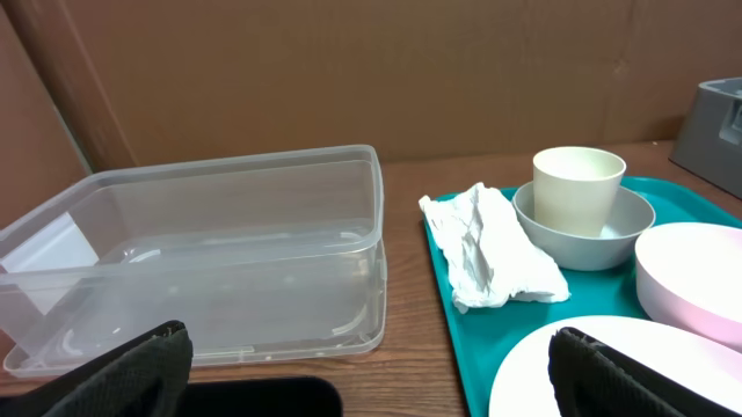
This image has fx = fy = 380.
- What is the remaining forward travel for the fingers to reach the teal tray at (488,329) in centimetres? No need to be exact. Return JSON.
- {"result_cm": 15}
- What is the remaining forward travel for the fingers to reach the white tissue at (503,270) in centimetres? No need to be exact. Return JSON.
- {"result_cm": 17}
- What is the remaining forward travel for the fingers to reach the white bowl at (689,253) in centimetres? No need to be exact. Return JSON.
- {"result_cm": 19}
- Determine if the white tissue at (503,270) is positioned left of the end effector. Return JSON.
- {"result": false}
